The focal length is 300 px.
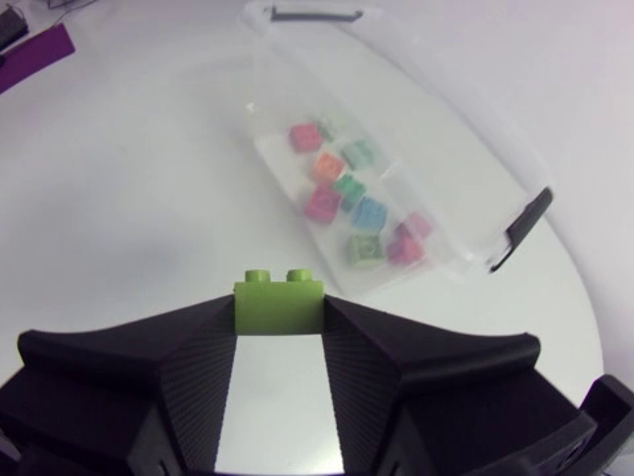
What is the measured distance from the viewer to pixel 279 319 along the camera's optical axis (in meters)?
0.097

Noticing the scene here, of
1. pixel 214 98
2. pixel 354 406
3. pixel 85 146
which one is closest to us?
pixel 354 406

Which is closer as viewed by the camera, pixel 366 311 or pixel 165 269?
pixel 366 311

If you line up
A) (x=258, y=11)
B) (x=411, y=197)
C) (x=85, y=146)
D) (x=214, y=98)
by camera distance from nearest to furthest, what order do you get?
(x=411, y=197)
(x=258, y=11)
(x=85, y=146)
(x=214, y=98)

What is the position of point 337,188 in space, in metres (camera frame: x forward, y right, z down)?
(0.235, 0.016, -0.039)

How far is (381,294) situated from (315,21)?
29.9 cm

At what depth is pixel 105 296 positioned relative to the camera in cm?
22.8

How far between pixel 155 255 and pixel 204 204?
76 mm

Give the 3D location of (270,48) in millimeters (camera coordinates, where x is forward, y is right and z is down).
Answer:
(194, -32, -144)

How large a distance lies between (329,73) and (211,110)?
165 millimetres

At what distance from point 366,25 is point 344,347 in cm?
35.4

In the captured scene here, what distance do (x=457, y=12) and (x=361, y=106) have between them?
332 millimetres

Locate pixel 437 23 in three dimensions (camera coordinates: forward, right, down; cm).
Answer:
(44.5, 25.2, -41.2)

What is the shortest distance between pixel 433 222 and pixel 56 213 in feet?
1.181

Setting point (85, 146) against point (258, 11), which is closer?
point (258, 11)

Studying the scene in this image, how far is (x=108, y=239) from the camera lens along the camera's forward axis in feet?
0.824

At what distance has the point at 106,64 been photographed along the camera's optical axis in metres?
0.360

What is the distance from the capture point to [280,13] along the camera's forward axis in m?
0.229

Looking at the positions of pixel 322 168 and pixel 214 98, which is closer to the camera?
pixel 322 168

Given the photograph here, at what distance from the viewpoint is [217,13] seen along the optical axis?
510 millimetres

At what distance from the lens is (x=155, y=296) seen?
0.244 meters

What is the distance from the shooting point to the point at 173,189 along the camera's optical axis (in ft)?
0.975

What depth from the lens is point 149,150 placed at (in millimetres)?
310
